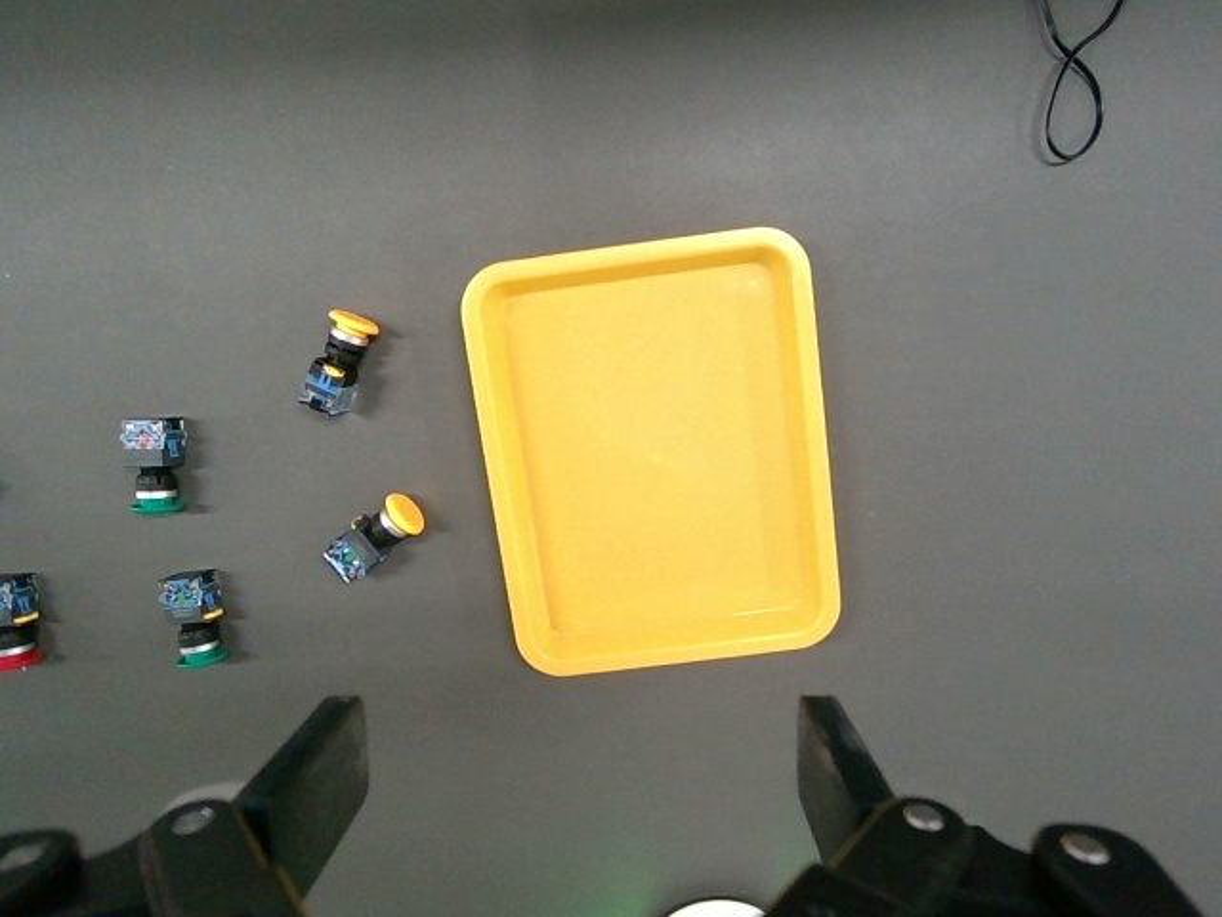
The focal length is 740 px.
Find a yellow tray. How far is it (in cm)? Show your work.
Pixel: (659, 451)
Edges: (630, 245), (683, 662)
Size in the image = sqrt((683 - 630)^2 + (662 - 245)^2) = 420 px
Actual size: about 33.2 cm
Depth = focal length * actual size / size in the image = 740 * 33.2 / 420 = 58.5 cm
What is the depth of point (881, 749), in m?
0.64
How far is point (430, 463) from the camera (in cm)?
61.3
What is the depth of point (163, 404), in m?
0.61
